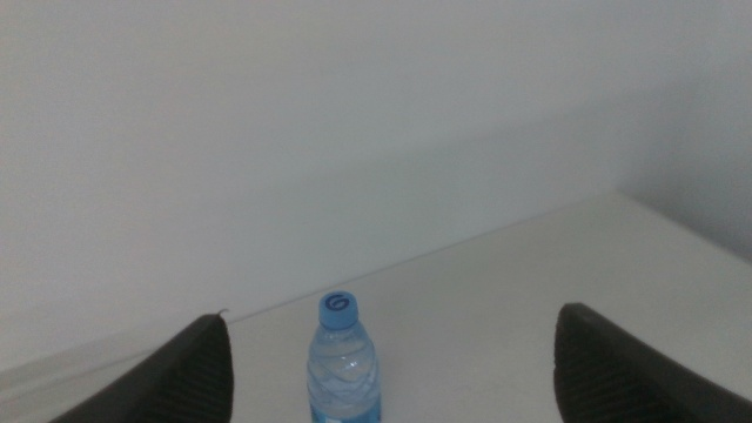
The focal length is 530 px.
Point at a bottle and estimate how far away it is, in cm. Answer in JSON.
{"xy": [343, 363], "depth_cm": 43.8}
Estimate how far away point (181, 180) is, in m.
0.541
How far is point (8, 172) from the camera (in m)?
0.465
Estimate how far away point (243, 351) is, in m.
0.624
